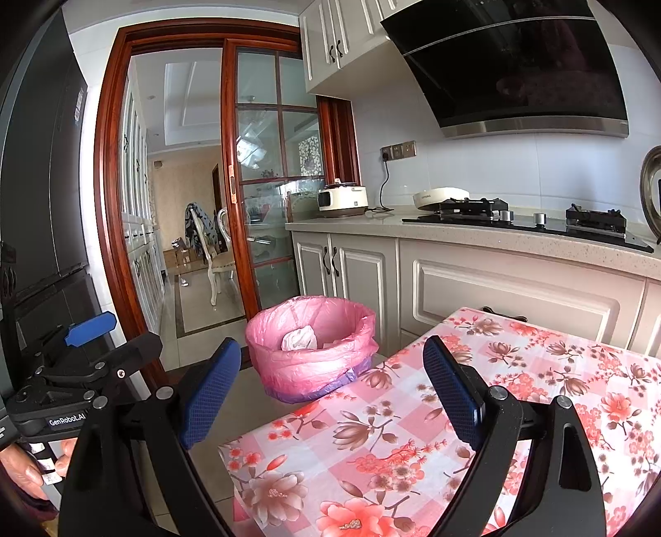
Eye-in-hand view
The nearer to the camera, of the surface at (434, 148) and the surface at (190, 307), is the surface at (434, 148).
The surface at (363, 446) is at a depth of 26.4 cm.
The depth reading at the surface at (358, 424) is 30.3 cm.
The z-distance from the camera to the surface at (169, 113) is 271.6 cm.
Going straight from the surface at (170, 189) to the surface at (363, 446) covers 581.1 cm.
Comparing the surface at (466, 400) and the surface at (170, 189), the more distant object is the surface at (170, 189).
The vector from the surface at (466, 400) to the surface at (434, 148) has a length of 134.5 cm.
